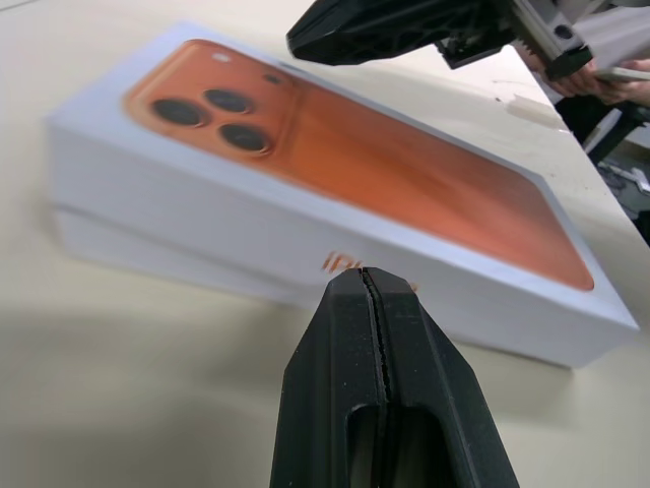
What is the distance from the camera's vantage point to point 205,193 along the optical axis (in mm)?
101

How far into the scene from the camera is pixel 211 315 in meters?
0.123

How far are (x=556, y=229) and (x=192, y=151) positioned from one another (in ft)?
0.461

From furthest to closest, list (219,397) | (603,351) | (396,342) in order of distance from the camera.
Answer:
1. (603,351)
2. (219,397)
3. (396,342)

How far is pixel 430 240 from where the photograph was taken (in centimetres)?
11.4

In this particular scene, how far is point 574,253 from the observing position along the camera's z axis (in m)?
0.149

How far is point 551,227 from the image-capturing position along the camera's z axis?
0.160 metres

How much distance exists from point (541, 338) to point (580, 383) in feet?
0.095

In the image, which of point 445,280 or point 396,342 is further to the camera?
point 445,280

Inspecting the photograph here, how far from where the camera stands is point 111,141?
92mm

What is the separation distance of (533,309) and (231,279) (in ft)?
0.308

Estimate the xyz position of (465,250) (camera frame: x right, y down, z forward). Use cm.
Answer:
(4.1, 0.1, 11.8)

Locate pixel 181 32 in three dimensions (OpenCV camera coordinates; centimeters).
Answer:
(-5.5, -8.2, 15.1)

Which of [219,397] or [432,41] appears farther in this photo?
[432,41]

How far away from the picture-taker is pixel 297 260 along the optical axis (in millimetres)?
114

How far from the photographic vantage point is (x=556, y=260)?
0.454 ft

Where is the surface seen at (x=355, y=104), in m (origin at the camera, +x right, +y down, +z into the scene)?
(0.012, -0.057, 0.161)

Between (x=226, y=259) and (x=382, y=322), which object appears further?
(x=226, y=259)

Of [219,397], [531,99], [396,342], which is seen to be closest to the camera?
[396,342]

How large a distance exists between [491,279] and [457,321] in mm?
22

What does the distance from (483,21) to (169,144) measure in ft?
0.444

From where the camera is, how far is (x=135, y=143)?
0.095m

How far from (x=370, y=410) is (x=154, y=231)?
0.083 m
